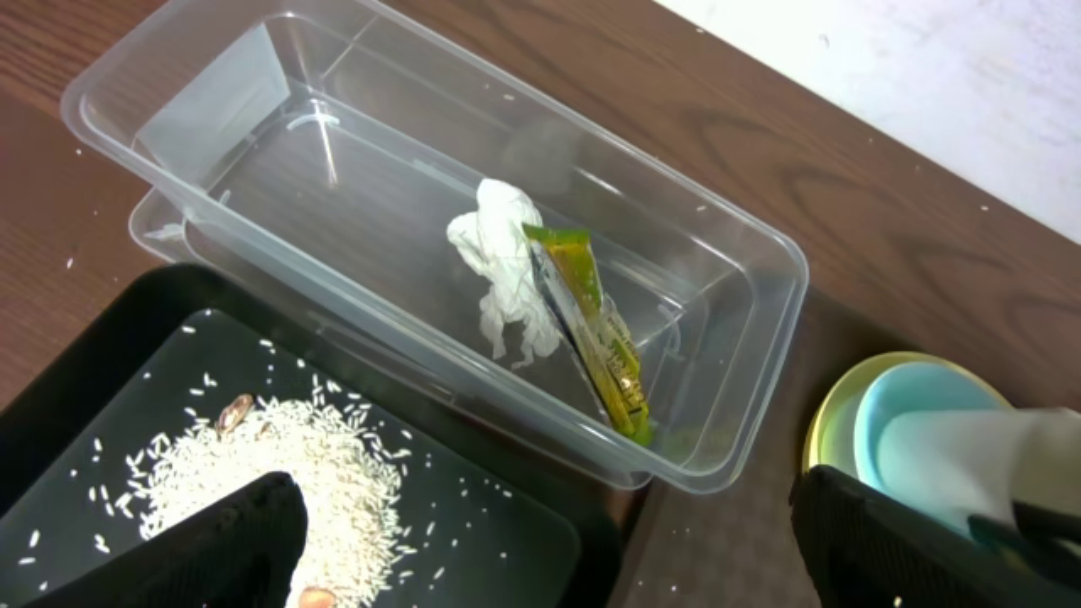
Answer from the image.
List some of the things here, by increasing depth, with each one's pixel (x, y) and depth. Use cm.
white rice: [353, 532]; 27.7 cm
black tray: [490, 527]; 29.2 cm
green snack wrapper: [566, 276]; 30.4 cm
crumpled white tissue: [490, 238]; 30.9 cm
yellow bowl: [830, 436]; 33.3 cm
light blue cup: [907, 387]; 33.3 cm
clear plastic container: [323, 149]; 35.0 cm

